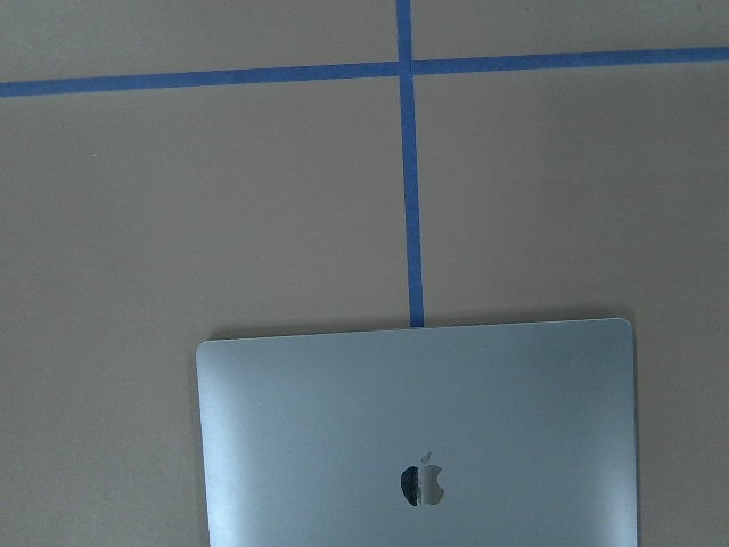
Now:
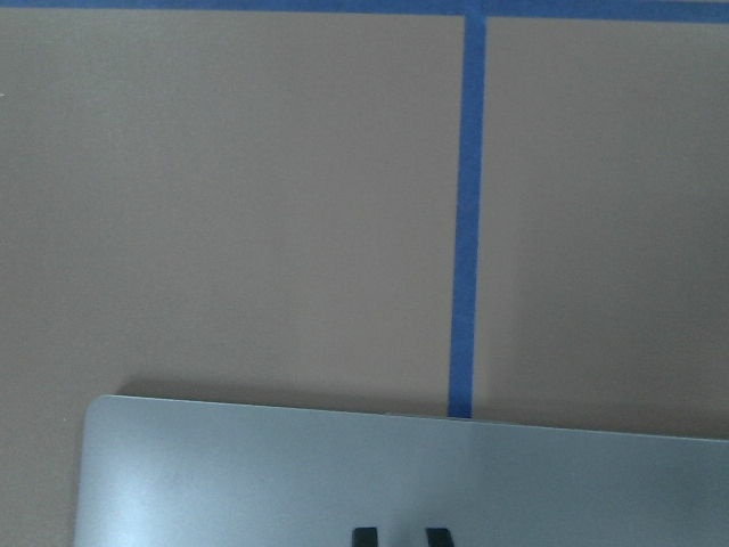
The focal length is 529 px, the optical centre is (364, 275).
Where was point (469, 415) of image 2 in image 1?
[423, 325]
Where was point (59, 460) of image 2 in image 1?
[179, 383]
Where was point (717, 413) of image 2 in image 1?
[564, 307]
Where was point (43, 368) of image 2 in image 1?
[159, 330]
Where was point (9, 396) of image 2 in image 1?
[140, 349]
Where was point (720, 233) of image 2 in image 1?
[561, 202]
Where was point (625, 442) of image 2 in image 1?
[512, 329]
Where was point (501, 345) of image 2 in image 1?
[439, 283]
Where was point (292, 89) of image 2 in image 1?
[292, 134]
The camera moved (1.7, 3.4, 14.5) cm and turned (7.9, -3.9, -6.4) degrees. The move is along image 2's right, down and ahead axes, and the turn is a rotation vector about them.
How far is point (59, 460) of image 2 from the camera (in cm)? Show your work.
In image 1: (179, 383)
Lens distortion: small
Corrected for the turn = (179, 383) rotated by (-7.9, 3.9, 6.4) degrees = (198, 438)
Shift in x = 198 - 59 = 139 px
Pixels from centre = 198 - 364 = -166 px
Depth = (focal length · move right - pixels from centre · move ahead) / shift = (529 · 1.7 - (-166) · 14.5) / 139 = (899.3 - (-2407)) / 139 = 3306.3 / 139 = 23.8 cm
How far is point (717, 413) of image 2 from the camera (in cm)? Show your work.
In image 1: (564, 307)
Lens distortion: small
Corrected for the turn = (564, 307) rotated by (-7.9, 3.9, 6.4) degrees = (602, 409)
Shift in x = 602 - 717 = -115 px
Pixels from centre = 602 - 364 = 238 px
Depth = (focal length · move right - pixels from centre · move ahead) / shift = (529 · 1.7 - 238 · 14.5) / (-115) = (899.3 - 3451) / (-115) = -2551.7 / (-115) = 22.2 cm
